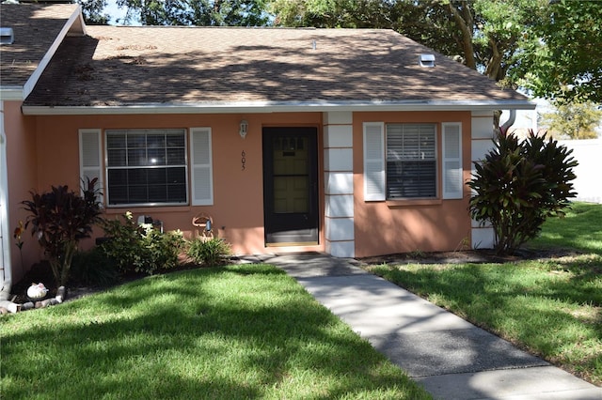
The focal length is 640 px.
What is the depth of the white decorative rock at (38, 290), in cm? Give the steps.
Edges: (26, 291), (48, 291)
Physical size ~ 26.1 cm
Size in the image = 48 - 26 = 22 px
Depth = focal length * physical size / size in the image = 640 * 26.1 / 22 = 759.3 cm
